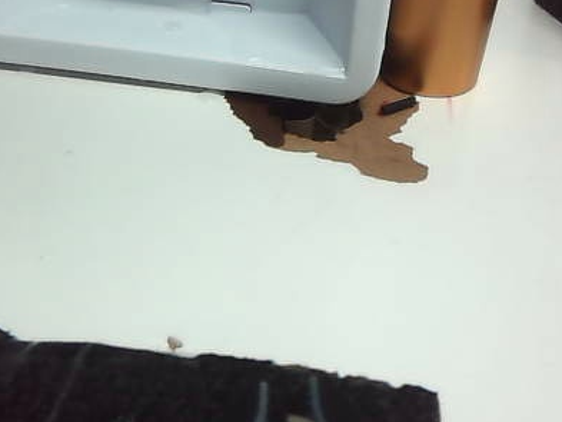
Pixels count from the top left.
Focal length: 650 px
**Please compare point (478, 42) and point (106, 406) and say which is nearer to the camera.**
point (106, 406)

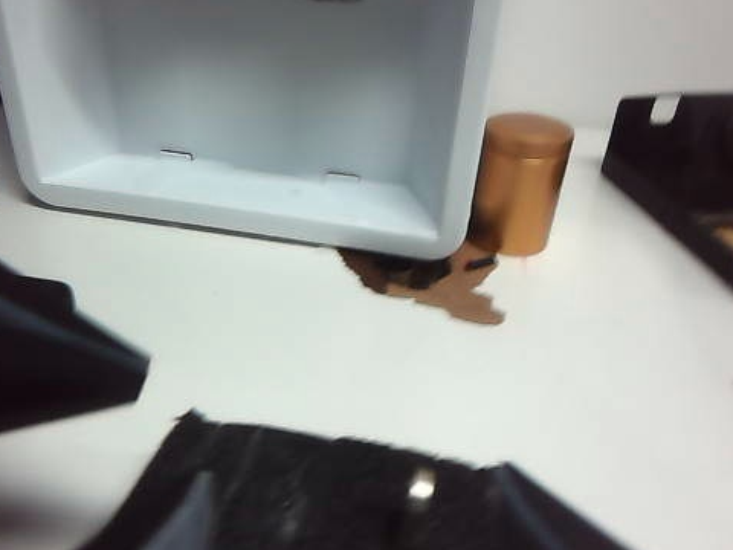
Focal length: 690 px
**Please compare the drive at (420, 486) and the copper can at (523, 184) and say which is nearer to the camera.**
the drive

